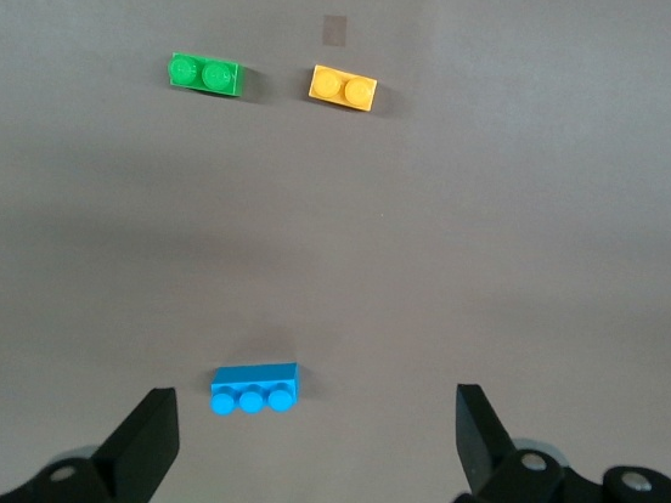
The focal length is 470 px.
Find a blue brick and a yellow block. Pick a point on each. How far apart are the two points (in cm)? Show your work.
Blue brick: pixel (255, 389), depth: about 52.3 cm
Yellow block: pixel (343, 85), depth: about 45.6 cm
Gap in the image plane: about 33.4 cm
Depth gap = 52.3 - 45.6 = 6.7 cm
Straight-line distance = sqrt(gap in the image plane^2 + depth gap^2) = sqrt(33.4^2 + 6.7^2) = 34.1 cm
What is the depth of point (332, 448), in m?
0.587
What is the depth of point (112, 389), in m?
0.560
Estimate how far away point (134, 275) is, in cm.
52.9
